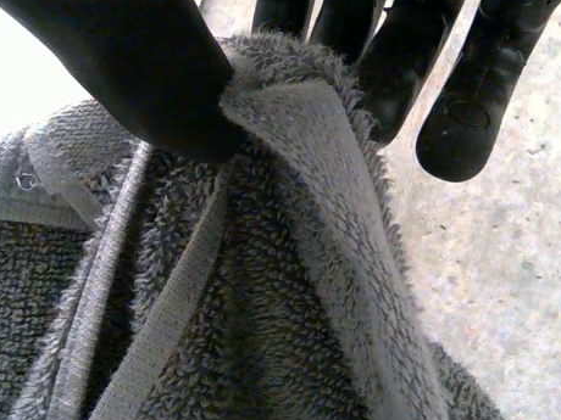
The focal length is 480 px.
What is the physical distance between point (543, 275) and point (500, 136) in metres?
0.210

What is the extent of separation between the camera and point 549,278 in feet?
2.111

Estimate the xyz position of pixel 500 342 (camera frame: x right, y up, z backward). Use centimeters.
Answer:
(30.5, -18.4, -66.3)

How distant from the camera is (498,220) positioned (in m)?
0.689

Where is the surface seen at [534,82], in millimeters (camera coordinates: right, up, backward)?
(381, 192, -691)

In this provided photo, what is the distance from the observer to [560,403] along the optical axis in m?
0.616

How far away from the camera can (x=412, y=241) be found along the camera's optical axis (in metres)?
0.749

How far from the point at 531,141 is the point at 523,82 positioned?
9.5cm

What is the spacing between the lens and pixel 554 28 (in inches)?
27.06

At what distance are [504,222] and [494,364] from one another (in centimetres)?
19.9

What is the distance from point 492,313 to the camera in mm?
674

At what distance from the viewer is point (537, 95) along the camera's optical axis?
27.01 inches

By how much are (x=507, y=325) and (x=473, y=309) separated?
0.049m

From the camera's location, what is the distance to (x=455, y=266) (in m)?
0.709

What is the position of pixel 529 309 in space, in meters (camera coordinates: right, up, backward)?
(0.341, -0.137, -0.650)

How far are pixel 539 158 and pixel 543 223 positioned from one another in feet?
0.308

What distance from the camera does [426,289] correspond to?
72.6cm
